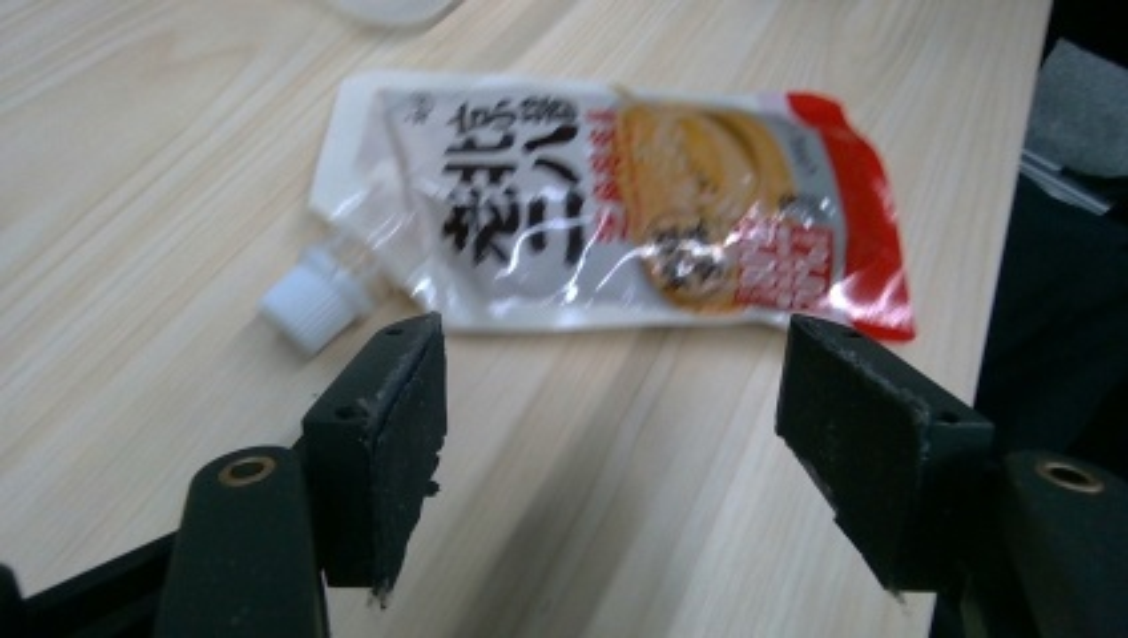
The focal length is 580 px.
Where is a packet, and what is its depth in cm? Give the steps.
Pixel: (562, 206)
Endpoints: (312, 197), (892, 211)
Span in pixels = sqrt((892 - 312)**2 + (211 - 197)**2) = 580 px
Actual span ~ 15.8 cm
Depth = focal length * actual span / span in pixels = 580 * 15.8 / 580 = 15.8 cm
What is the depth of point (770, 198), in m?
0.157
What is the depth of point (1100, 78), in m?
1.351
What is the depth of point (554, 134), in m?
0.157
